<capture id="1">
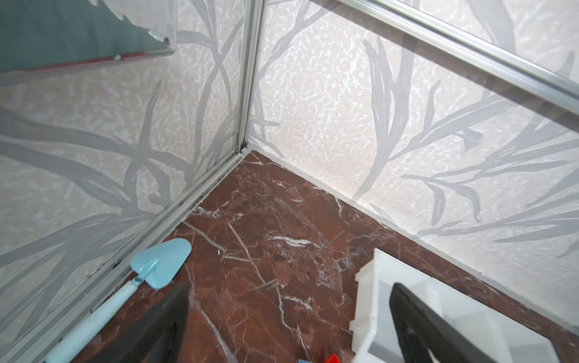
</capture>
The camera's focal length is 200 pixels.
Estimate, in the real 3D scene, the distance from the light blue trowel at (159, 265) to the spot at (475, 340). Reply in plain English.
About 59.0 centimetres.

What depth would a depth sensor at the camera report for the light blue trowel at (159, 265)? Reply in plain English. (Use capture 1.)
Somewhere near 33.3 centimetres.

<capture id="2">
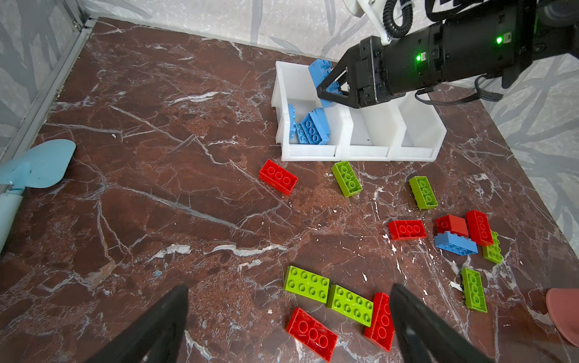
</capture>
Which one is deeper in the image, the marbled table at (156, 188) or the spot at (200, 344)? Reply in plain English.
the marbled table at (156, 188)

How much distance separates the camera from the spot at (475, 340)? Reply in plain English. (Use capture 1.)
38.6 centimetres, roughly.

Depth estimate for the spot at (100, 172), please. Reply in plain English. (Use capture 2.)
The spot at (100, 172) sits about 31.2 centimetres away.

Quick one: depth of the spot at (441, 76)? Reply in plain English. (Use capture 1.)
Depth: 37.7 centimetres.

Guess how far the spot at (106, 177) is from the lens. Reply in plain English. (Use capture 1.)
The camera is 30.9 centimetres from the spot at (106, 177).

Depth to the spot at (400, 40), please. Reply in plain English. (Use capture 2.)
Roughly 22.4 centimetres from the viewpoint.

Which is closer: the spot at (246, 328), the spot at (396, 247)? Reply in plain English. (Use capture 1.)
Going with the spot at (246, 328).

